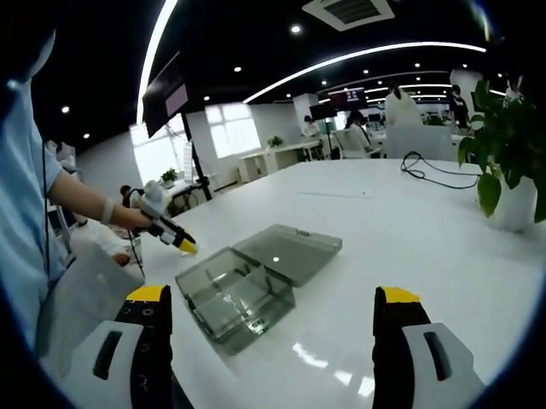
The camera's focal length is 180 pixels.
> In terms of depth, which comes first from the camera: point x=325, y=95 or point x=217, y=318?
point x=217, y=318
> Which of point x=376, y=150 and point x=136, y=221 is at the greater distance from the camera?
point x=376, y=150
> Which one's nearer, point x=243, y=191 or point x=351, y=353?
point x=351, y=353
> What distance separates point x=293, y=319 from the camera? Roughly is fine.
approx. 19 cm
